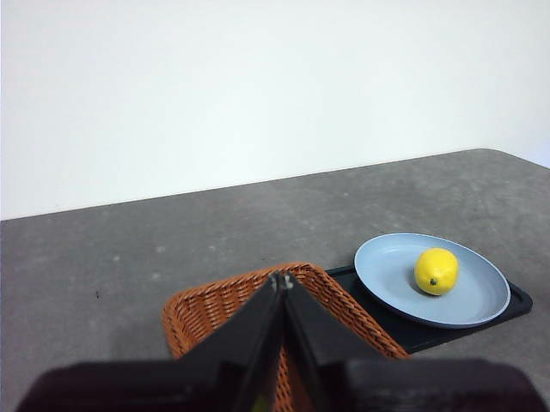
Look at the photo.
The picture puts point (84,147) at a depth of 67.4 centimeters.
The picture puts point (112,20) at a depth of 61.0 centimeters.
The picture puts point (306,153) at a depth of 85.7 centimeters.
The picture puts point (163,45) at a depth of 65.3 centimeters.
